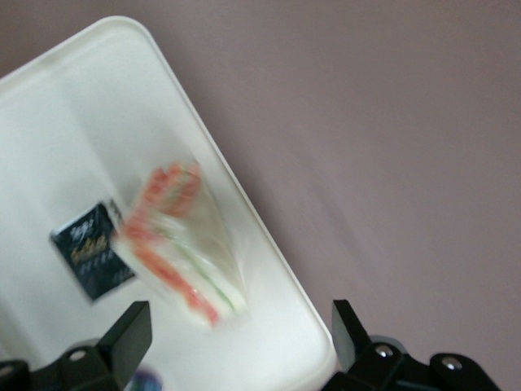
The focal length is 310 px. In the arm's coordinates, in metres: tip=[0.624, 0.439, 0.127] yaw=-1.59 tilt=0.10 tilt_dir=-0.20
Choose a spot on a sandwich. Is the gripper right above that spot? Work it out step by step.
Sandwich: pixel (183, 243)
Going straight down, the gripper lands at: (252, 249)
Gap right in the image ~ -0.043 m
Gap up in the image ~ 0.020 m
Image right, in the arm's axes = (cos(yaw), sin(yaw)) = (cos(-1.59), sin(-1.59)) = (-0.019, -1.000)
Image up, in the arm's axes = (-sin(yaw), cos(yaw)) = (1.000, -0.019)
Move = gap right * image right + gap up * image up = -0.043 * (-0.019, -1.000) + 0.020 * (1.000, -0.019) = (0.021, 0.043) m
Target = tip + move = (0.624, 0.439) + (0.021, 0.043) = (0.645, 0.482) m
Length of the move = sqrt(0.021**2 + 0.043**2) = 0.048 m
Lined up (within 0.02 m)? 0.048 >= 0.02, so no
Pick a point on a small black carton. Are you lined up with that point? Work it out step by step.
Small black carton: pixel (90, 248)
Going straight down, the gripper lands at: (252, 249)
Gap right in the image ~ -0.135 m
Gap up in the image ~ 0.008 m
Image right, in the arm's axes = (cos(yaw), sin(yaw)) = (cos(-1.59), sin(-1.59)) = (-0.019, -1.000)
Image up, in the arm's axes = (-sin(yaw), cos(yaw)) = (1.000, -0.019)
Move = gap right * image right + gap up * image up = -0.135 * (-0.019, -1.000) + 0.008 * (1.000, -0.019) = (0.011, 0.135) m
Target = tip + move = (0.624, 0.439) + (0.011, 0.135) = (0.635, 0.574) m
Length of the move = sqrt(0.011**2 + 0.135**2) = 0.135 m
Lined up (within 0.02 m)? 0.135 >= 0.02, so no
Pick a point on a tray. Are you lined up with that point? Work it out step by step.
Tray: pixel (73, 123)
Going straight down, the gripper lands at: (252, 249)
Gap right in the image ~ -0.161 m
Gap up in the image ~ 0.120 m
Image right, in the arm's axes = (cos(yaw), sin(yaw)) = (cos(-1.59), sin(-1.59)) = (-0.019, -1.000)
Image up, in the arm's axes = (-sin(yaw), cos(yaw)) = (1.000, -0.019)
Move = gap right * image right + gap up * image up = -0.161 * (-0.019, -1.000) + 0.120 * (1.000, -0.019) = (0.123, 0.159) m
Target = tip + move = (0.624, 0.439) + (0.123, 0.159) = (0.747, 0.598) m
Length of the move = sqrt(0.123**2 + 0.159**2) = 0.201 m
Lined up (within 0.02 m)? 0.201 >= 0.02, so no
